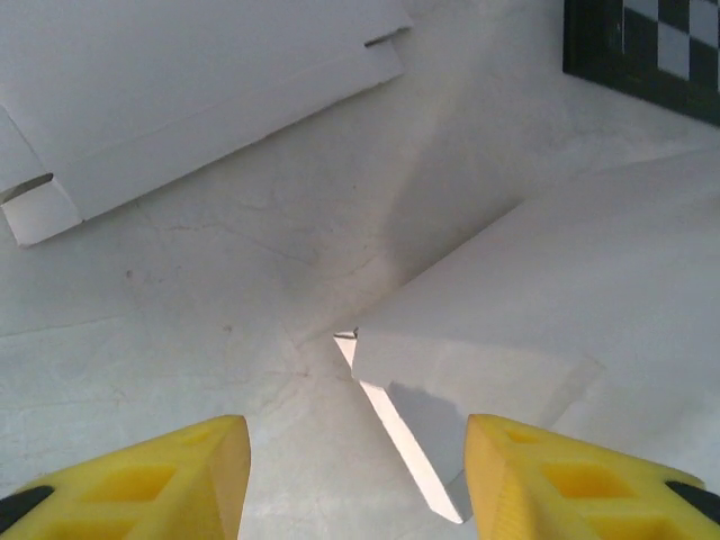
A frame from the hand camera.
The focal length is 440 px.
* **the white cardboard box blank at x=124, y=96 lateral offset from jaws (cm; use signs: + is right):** -11.7
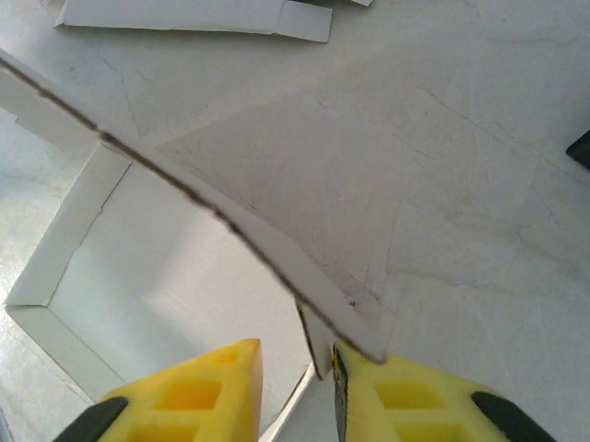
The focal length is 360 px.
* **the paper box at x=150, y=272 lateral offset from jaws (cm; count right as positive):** -9.8
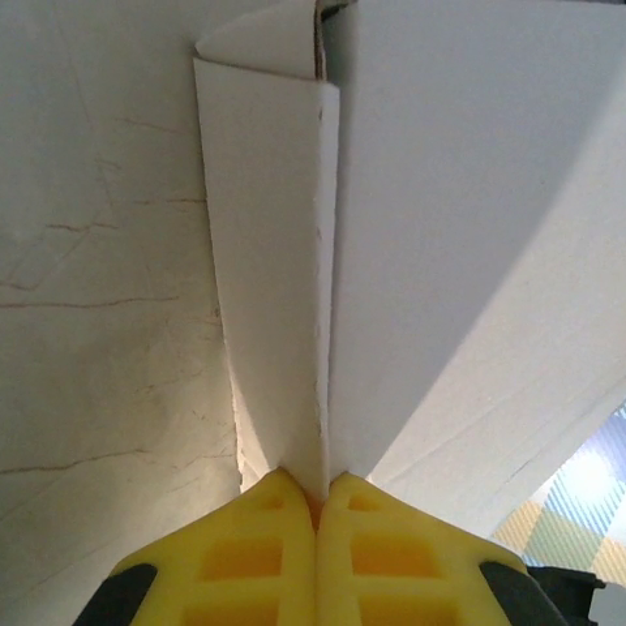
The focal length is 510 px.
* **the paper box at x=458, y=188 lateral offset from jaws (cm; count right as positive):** 2.2
